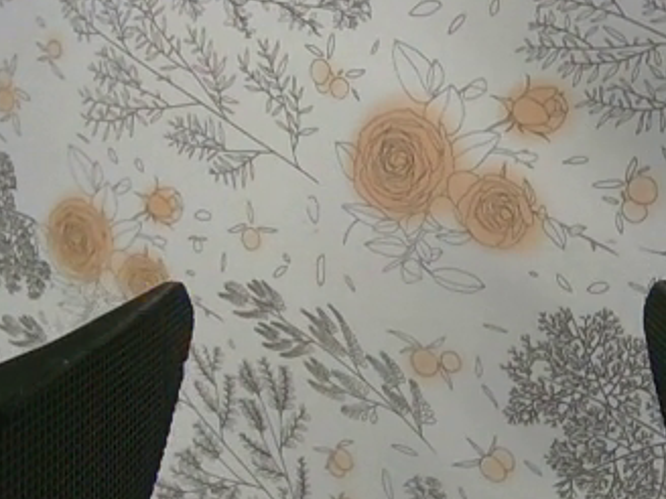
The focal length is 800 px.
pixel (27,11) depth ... 37.8 centimeters
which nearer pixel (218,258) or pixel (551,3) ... pixel (551,3)
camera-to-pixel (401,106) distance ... 29.4 centimeters
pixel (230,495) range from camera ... 37.3 centimeters
